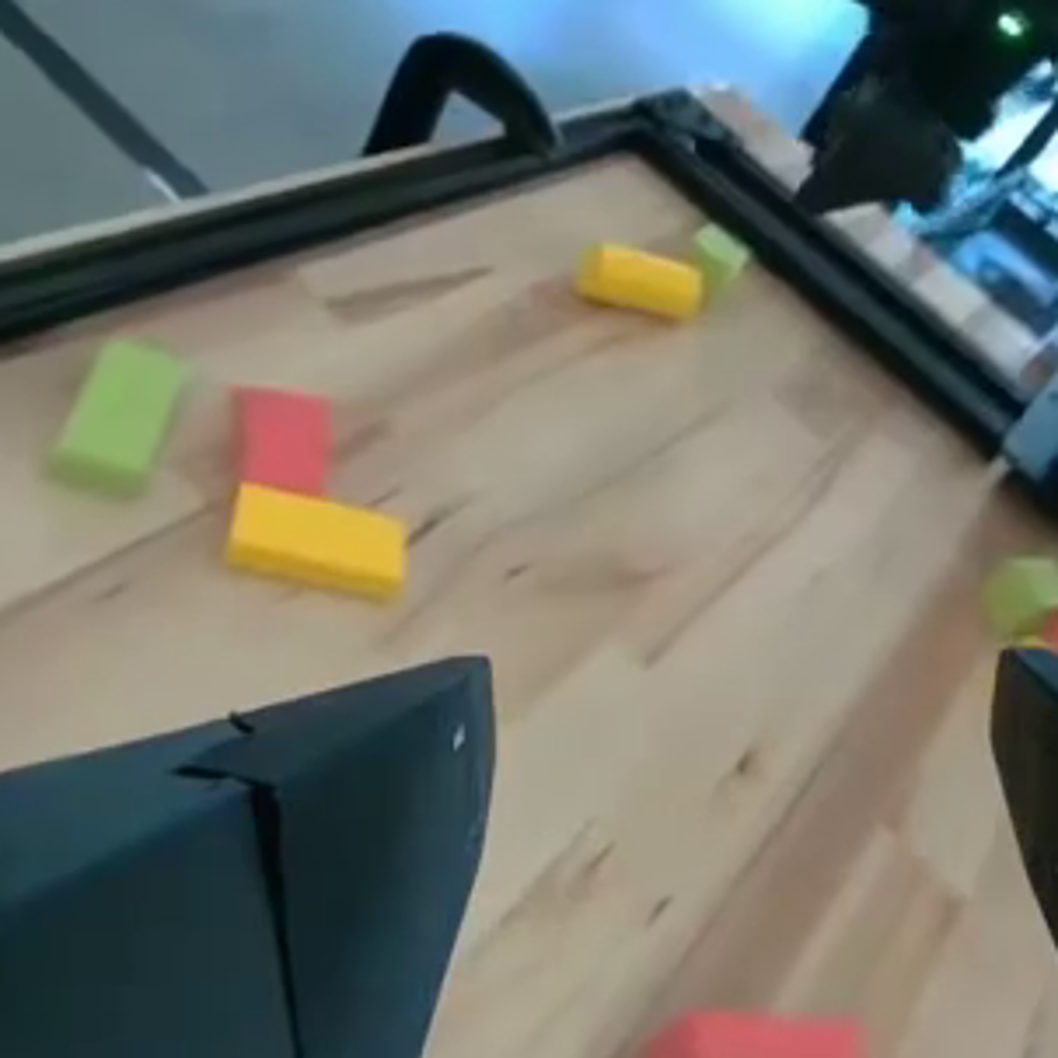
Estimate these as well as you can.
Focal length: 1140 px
Input: Which way in the image, up or down, should the robot move the green block at (123, 406) to put it at the red block at (728, 1052)?
Output: down
Input: Is the green block at (123, 406) less than 16 millimetres in width?
Output: No.
Input: In this image, would the green block at (123, 406) be right or left of the red block at (728, 1052)?
Output: left
